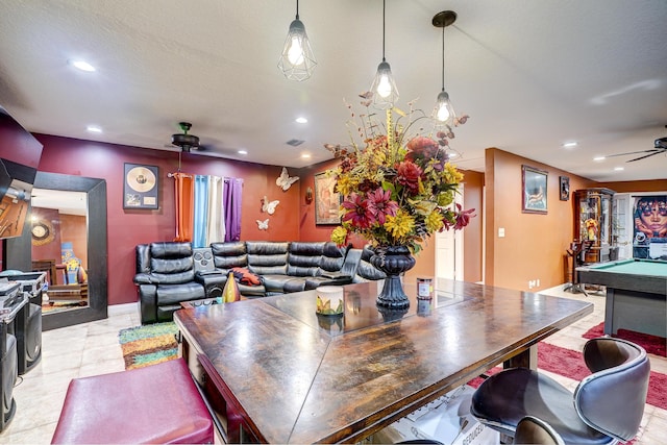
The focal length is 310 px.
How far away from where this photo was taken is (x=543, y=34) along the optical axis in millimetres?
1876

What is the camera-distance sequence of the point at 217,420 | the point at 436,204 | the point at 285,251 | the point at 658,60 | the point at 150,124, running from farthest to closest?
the point at 285,251, the point at 150,124, the point at 658,60, the point at 436,204, the point at 217,420

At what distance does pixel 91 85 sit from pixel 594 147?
6.14 metres

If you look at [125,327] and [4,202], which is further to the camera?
[125,327]

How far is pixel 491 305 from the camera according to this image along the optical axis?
147 cm

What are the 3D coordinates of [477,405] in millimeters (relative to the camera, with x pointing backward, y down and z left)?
(-1178, 695, -547)

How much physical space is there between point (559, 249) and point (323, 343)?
269 inches

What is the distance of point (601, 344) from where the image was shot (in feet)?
3.82

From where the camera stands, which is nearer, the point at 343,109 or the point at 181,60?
the point at 181,60

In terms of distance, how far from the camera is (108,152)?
4426mm

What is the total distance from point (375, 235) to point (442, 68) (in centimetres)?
154

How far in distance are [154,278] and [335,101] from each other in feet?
11.0

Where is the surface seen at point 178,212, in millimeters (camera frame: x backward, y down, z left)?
(-4875, -163, 2426)

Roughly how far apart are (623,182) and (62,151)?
450 inches

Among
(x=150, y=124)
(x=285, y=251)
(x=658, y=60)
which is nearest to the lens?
(x=658, y=60)

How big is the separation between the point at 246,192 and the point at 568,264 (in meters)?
6.62

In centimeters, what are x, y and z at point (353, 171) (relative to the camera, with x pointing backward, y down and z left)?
(-142, -23, -9)

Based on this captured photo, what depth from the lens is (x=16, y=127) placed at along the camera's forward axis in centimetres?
251

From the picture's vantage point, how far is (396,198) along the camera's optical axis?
53.8 inches

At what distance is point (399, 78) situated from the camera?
2439mm

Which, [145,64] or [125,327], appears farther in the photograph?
[125,327]

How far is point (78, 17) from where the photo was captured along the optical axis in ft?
5.74

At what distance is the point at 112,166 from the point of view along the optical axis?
176 inches
